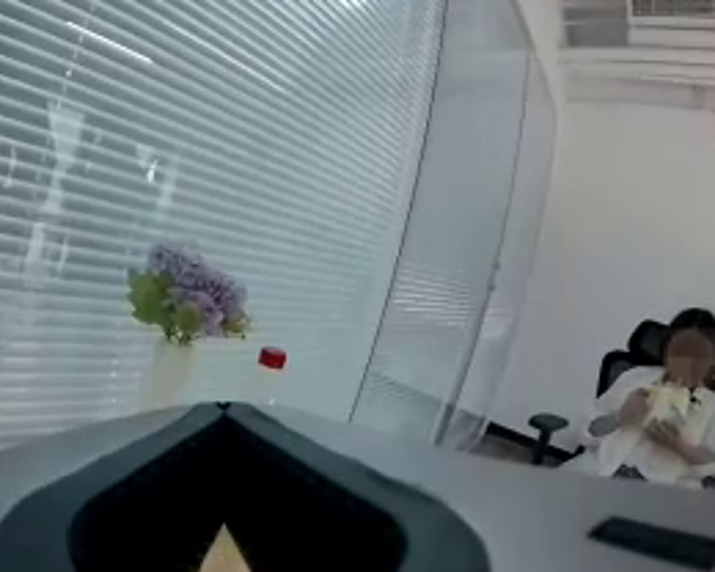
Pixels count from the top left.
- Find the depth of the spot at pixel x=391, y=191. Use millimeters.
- 1041 millimeters.
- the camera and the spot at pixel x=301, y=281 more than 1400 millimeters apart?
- Nope.
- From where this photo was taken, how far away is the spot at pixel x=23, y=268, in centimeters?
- 38.0 centimeters.
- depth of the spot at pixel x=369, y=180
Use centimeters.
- 94.5 centimeters.
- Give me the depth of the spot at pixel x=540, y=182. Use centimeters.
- 266.5 centimeters.
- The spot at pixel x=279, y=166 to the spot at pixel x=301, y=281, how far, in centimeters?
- 24.1 centimeters.
